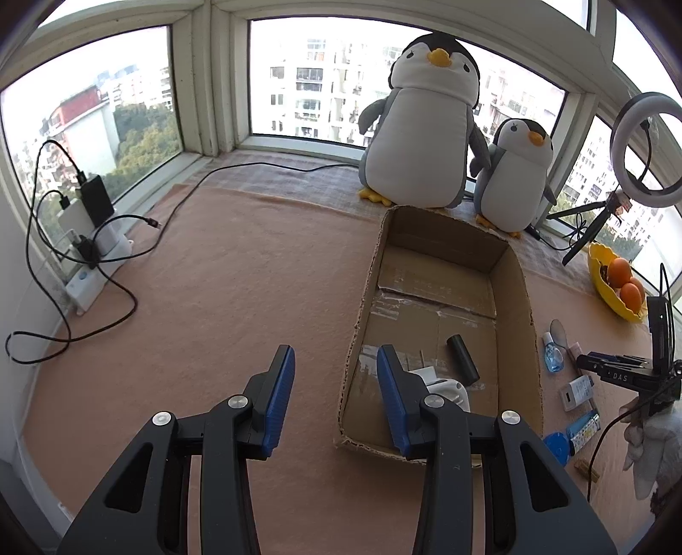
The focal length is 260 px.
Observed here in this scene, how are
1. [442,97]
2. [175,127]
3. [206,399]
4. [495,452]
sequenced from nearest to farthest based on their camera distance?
[495,452] → [206,399] → [442,97] → [175,127]

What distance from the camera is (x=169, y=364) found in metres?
0.210

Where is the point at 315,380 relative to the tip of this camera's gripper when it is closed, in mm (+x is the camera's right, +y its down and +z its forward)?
(-18, 49, 91)

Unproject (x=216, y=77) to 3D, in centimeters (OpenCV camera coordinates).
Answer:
(-23.6, -40.9, 35.5)

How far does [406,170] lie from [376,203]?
0.244 ft

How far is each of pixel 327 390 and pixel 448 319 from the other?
0.495 feet

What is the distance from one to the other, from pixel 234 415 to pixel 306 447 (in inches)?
5.73

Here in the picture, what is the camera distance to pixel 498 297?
280mm

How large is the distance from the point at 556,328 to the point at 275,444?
38.6cm

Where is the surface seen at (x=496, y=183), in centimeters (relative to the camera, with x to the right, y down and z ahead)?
(26.4, -16.7, 35.2)

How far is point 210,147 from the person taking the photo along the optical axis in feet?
1.523

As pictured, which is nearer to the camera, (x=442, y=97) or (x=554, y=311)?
(x=442, y=97)

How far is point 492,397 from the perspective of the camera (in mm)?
212

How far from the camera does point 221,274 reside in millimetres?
284

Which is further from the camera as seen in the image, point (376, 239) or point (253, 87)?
point (253, 87)

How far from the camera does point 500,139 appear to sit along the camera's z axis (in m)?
0.318

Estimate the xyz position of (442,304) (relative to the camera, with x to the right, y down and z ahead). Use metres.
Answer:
(0.120, 0.022, 0.280)

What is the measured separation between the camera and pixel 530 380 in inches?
6.95

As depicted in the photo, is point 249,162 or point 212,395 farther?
point 249,162

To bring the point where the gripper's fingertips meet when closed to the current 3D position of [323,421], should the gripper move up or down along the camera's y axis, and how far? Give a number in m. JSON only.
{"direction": "down", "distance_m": 0.079}

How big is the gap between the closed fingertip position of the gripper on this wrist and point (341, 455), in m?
0.115

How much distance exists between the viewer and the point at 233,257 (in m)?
0.303

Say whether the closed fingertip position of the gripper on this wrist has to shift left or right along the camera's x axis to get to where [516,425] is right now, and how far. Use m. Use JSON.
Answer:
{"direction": "right", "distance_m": 0.056}

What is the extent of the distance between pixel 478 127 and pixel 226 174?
1.466 feet

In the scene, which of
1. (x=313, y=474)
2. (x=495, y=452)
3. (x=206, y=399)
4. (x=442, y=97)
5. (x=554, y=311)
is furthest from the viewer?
(x=554, y=311)

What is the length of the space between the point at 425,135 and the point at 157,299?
0.411m

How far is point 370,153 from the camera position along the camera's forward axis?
1.221 feet
